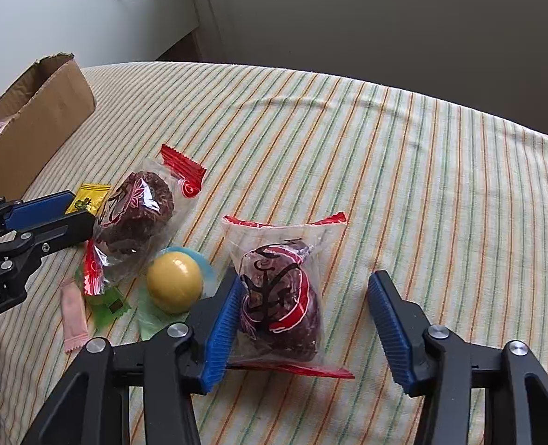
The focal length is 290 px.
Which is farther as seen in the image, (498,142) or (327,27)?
(327,27)

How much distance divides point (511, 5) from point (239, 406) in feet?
2.108

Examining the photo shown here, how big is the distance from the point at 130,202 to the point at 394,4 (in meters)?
0.547

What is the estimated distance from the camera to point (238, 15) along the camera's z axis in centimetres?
53.1

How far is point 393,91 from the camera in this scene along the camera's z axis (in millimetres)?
183

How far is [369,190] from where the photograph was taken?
0.481 feet

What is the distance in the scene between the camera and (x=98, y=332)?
0.418ft

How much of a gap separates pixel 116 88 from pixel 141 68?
0.037m

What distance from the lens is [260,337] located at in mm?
98

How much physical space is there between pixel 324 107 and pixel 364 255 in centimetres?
10.9

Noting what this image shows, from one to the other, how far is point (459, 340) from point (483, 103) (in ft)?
2.049

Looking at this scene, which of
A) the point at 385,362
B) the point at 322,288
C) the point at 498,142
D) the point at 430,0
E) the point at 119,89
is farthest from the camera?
the point at 430,0

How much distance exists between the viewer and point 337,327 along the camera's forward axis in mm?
116

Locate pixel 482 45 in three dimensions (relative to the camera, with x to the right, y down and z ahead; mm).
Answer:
(387, -332, 356)

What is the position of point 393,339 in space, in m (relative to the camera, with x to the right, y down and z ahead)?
(0.037, 0.038, 0.080)

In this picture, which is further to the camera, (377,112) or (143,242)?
(377,112)

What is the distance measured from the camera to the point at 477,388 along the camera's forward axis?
0.058m

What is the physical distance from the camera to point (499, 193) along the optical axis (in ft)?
0.431

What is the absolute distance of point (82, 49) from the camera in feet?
1.200

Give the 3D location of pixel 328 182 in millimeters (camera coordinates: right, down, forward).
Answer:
(30, -22, 153)

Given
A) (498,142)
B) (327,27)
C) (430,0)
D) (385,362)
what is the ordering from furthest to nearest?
(327,27) → (430,0) → (498,142) → (385,362)

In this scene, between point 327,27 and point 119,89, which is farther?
point 327,27

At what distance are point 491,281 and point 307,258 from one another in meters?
0.096
